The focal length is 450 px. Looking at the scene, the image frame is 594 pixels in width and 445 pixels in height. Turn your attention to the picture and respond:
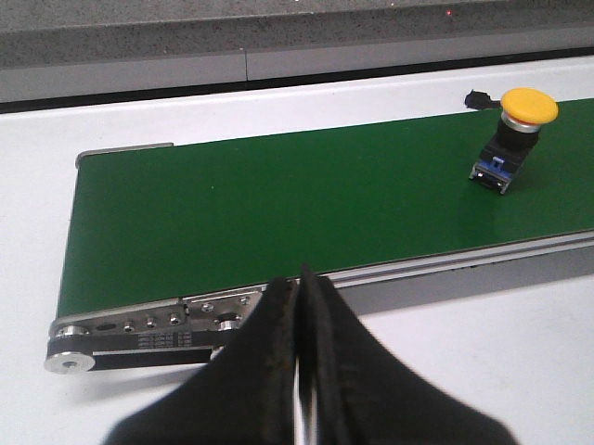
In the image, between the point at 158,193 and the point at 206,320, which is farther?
the point at 158,193

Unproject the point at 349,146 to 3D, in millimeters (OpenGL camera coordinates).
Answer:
(45, 49, -397)

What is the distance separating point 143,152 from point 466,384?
1.016ft

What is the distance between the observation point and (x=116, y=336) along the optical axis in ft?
0.92

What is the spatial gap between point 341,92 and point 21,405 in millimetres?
448

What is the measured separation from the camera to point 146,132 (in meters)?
0.51

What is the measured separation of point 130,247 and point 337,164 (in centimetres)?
17.4

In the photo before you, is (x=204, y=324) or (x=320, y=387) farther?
(x=204, y=324)

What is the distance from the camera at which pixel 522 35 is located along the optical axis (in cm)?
59.2

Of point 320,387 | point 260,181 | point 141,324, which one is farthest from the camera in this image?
point 260,181

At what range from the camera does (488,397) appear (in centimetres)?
32.5

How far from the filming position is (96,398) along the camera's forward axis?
1.043 ft

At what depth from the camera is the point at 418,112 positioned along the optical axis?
1.788ft

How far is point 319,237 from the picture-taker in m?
0.33

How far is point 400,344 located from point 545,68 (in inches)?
18.54

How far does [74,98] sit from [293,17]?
0.27m

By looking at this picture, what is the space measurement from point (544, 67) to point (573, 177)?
311mm

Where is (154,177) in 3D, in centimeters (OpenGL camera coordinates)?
(-11.5, 2.0, -36.6)

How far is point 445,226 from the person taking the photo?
339 millimetres

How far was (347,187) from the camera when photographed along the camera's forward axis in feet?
1.19

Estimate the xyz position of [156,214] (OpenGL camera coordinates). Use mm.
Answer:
(-105, -9, -340)

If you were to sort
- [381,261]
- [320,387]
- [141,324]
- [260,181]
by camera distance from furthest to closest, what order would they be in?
[260,181] > [381,261] > [141,324] > [320,387]

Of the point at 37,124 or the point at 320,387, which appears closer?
the point at 320,387
